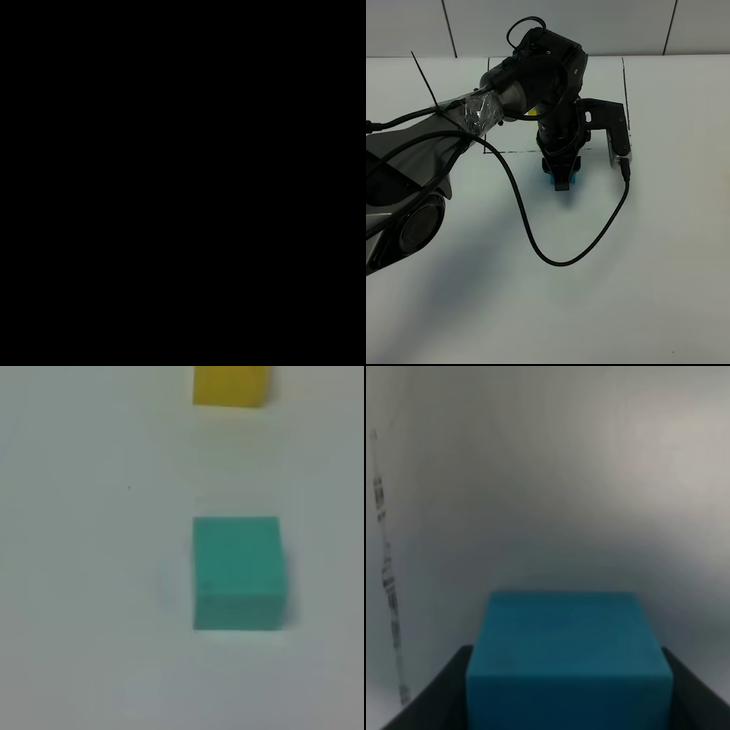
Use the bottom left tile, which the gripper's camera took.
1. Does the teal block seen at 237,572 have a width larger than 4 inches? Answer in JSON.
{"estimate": false}
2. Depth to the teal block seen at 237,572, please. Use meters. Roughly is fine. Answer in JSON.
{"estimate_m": 0.36}
